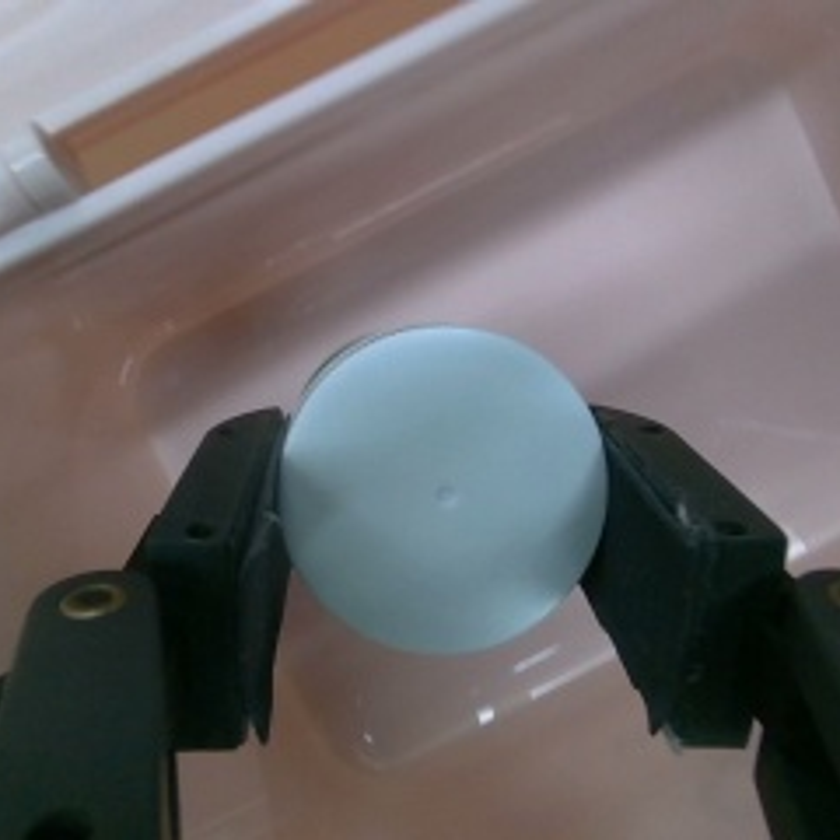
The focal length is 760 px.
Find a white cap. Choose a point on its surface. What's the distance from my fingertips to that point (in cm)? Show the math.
Where the fingertips would meet: pixel (425, 470), depth: about 11.4 cm
White cap: pixel (446, 467), depth: about 9.1 cm
Forward = object depth - fingertip depth = 9.1 - 11.4 = -2.3 cm
Right of the fingertips: about 0.1 cm
Down from the fingertips: about -0.2 cm
Distance = sqrt(forward^2 + right^2 + down^2) = sqrt((-2.3)^2 + 0.1^2 + (-0.2)^2) = 2.3 cm
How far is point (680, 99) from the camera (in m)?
0.207
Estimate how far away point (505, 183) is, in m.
0.207
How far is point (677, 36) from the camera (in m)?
0.203
